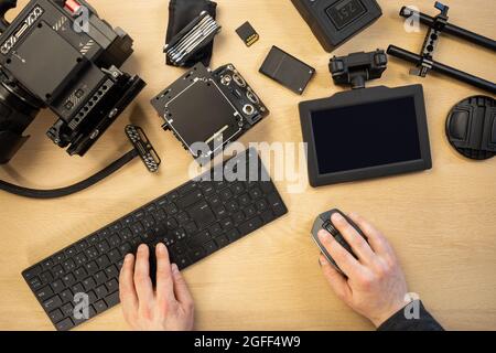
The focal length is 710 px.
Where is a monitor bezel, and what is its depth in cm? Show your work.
Pixel: (364, 100)
Edges: (304, 141), (427, 124)
Span in the image = √((427 − 304)² + (141 − 124)²) = 124 px
True span ≈ 17.6 cm
Depth = focal length × true span / span in the image = 710 × 17.6 / 124 = 100.8 cm
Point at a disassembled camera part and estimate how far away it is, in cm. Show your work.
Pixel: (209, 109)
Edges: (162, 117), (262, 103)
Span in the image = √((262 − 162)² + (117 − 103)²) = 101 px
True span ≈ 14.0 cm
Depth = focal length × true span / span in the image = 710 × 14.0 / 101 = 98.4 cm
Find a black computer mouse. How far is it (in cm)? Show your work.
Pixel: (334, 233)
Edges: (324, 212), (343, 274)
Span in the image = √((343 − 324)² + (274 − 212)²) = 65 px
True span ≈ 9.2 cm
Depth = focal length × true span / span in the image = 710 × 9.2 / 65 = 100.5 cm
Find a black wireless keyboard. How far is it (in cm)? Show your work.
Pixel: (152, 225)
Edges: (38, 296), (271, 183)
Span in the image = √((271 − 38)² + (296 − 183)²) = 259 px
True span ≈ 37.5 cm
Depth = focal length × true span / span in the image = 710 × 37.5 / 259 = 102.8 cm
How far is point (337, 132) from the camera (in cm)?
100.9
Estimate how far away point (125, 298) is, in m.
1.00
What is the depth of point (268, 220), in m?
1.02
